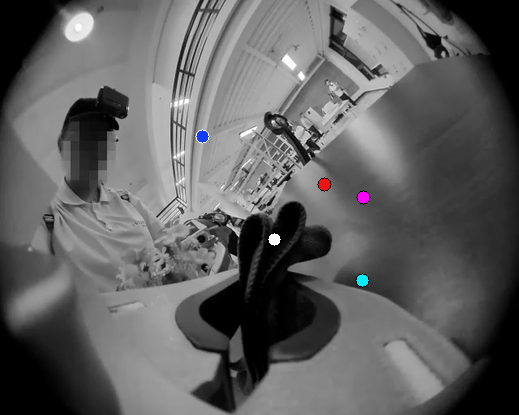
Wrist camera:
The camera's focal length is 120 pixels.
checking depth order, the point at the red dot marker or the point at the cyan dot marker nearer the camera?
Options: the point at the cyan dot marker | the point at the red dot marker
the point at the cyan dot marker

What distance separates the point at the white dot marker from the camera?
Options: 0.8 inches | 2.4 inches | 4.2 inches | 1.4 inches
2.4 inches

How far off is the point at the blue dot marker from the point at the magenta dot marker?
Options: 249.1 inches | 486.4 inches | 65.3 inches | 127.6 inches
127.6 inches

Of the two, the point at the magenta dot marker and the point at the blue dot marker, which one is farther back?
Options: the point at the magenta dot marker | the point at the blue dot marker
the point at the blue dot marker

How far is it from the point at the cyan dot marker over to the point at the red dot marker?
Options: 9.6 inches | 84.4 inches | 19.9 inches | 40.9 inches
9.6 inches

